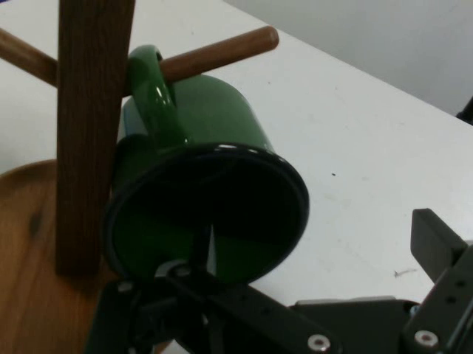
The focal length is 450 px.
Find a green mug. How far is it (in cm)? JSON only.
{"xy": [242, 187], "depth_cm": 24.0}
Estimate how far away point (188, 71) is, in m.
0.180
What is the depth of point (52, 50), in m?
0.404
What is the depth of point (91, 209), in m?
0.212
